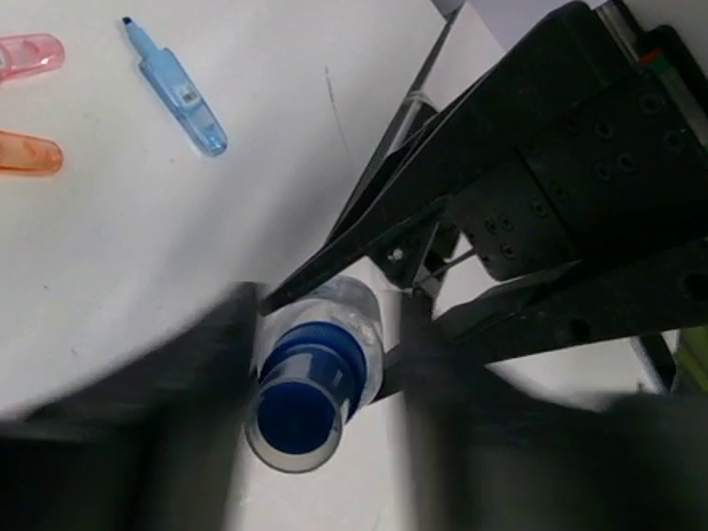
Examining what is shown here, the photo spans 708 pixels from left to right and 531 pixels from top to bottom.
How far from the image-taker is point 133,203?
411 mm

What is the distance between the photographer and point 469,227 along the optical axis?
221 millimetres

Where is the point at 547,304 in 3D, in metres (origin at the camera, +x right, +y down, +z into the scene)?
(0.051, 0.010, 0.165)

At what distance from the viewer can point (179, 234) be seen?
0.429 metres

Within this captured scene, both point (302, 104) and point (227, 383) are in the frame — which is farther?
point (302, 104)

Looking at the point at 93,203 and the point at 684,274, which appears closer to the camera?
the point at 684,274

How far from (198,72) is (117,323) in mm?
199

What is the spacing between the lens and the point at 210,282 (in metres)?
0.439

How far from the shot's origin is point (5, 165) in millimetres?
350

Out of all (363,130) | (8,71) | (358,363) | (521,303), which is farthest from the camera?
(363,130)

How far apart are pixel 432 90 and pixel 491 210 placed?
48.3 centimetres

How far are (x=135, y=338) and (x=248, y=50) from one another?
0.824ft

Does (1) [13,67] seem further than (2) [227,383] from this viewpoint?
Yes

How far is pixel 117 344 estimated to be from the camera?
386 millimetres

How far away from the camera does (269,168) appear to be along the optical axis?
49.4cm

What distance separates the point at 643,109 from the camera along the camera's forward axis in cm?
14.4

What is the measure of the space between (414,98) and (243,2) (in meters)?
0.204

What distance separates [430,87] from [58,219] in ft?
1.362

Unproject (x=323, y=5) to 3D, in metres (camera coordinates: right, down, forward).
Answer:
(-0.029, -0.244, 0.577)

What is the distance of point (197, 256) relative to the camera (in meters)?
0.436

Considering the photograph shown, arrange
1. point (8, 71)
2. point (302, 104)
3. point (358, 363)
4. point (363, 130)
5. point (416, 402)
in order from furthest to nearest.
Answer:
point (363, 130) → point (302, 104) → point (8, 71) → point (358, 363) → point (416, 402)

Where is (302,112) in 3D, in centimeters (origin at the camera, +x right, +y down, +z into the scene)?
(-4.4, -13.1, 53.2)

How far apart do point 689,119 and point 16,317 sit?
0.343 metres
